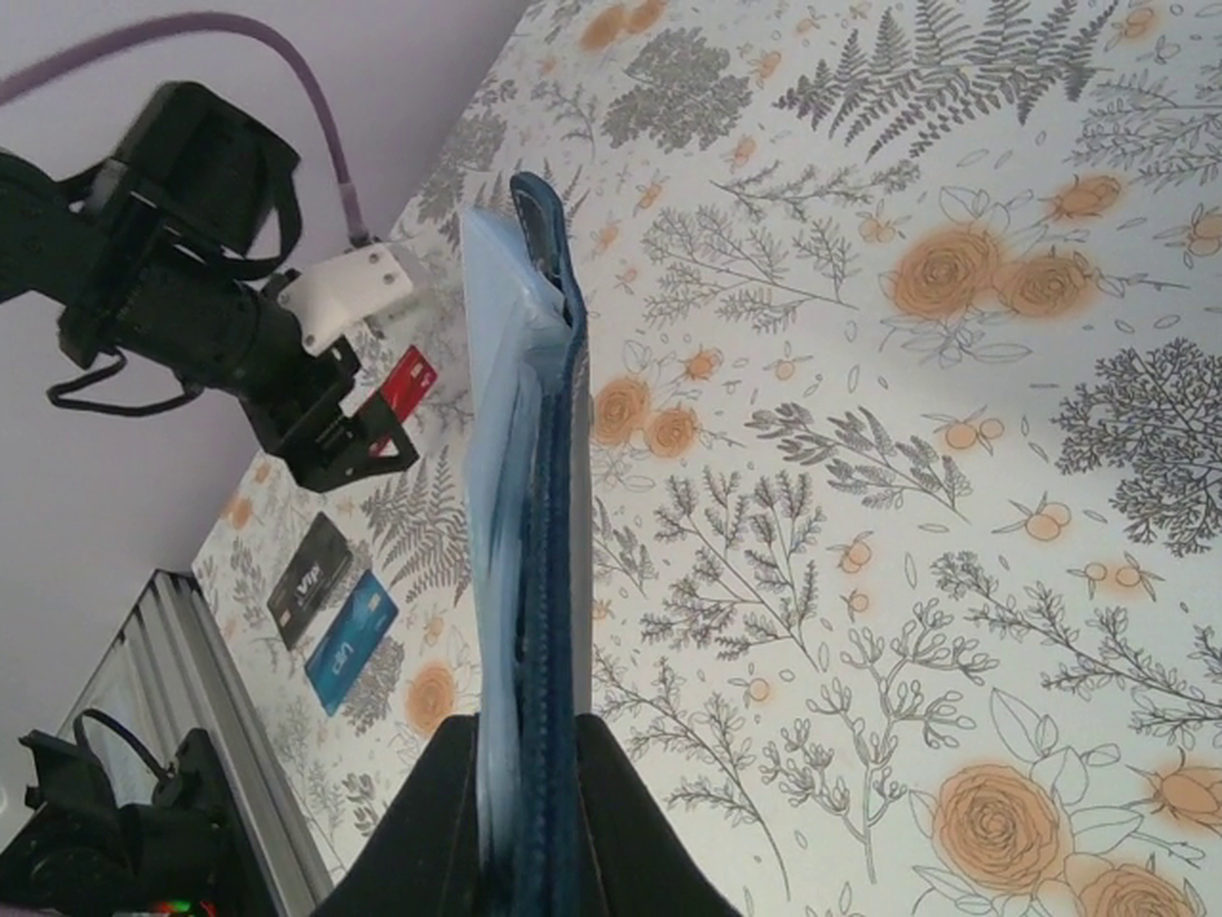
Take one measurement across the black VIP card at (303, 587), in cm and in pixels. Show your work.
Physical size ≈ 8.8 cm
Opposite edges: (279, 629), (339, 529)
Size in the image = √((339 - 279)² + (629 - 529)²) = 117 px
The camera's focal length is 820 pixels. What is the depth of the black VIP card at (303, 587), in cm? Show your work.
Depth = focal length · physical size / size in the image = 820 · 8.8 / 117 = 61.7 cm
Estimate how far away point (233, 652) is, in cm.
64.0
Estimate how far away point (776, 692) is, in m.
0.34
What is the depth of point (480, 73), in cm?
73.4
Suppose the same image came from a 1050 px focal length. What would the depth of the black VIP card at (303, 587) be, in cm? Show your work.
Depth = focal length · physical size / size in the image = 1050 · 8.8 / 117 = 79.0 cm
